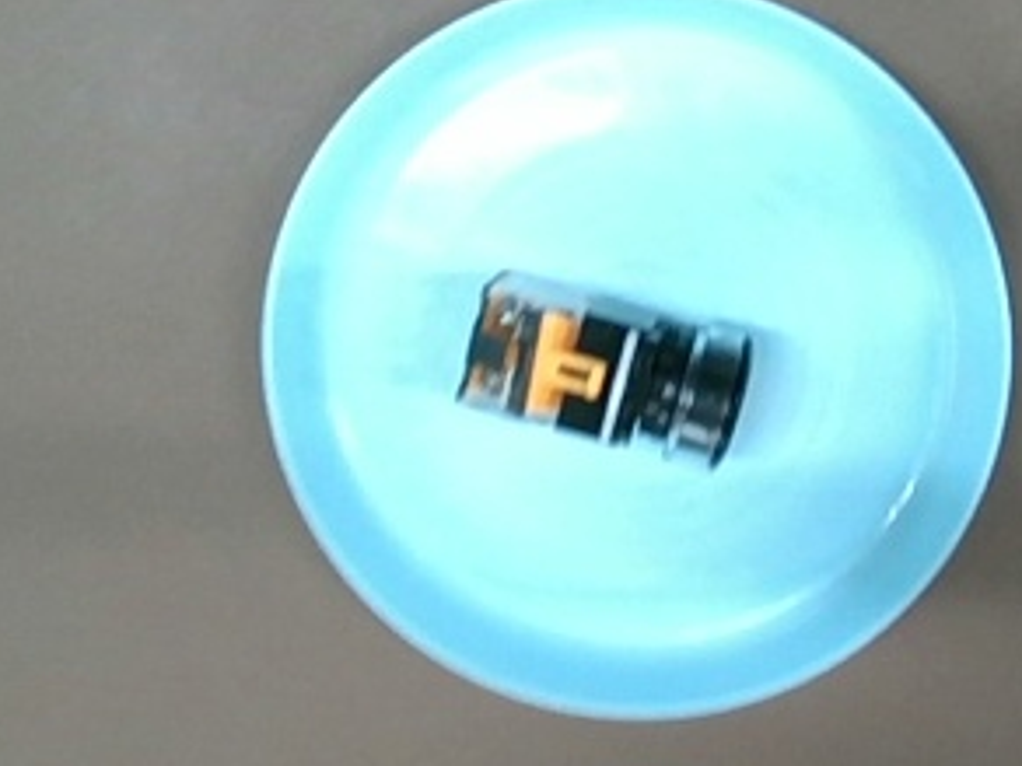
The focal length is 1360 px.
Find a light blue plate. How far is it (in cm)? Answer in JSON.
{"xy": [670, 145], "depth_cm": 33.5}
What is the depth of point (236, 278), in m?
0.355
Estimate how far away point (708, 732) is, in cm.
37.3
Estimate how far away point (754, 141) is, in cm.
33.3
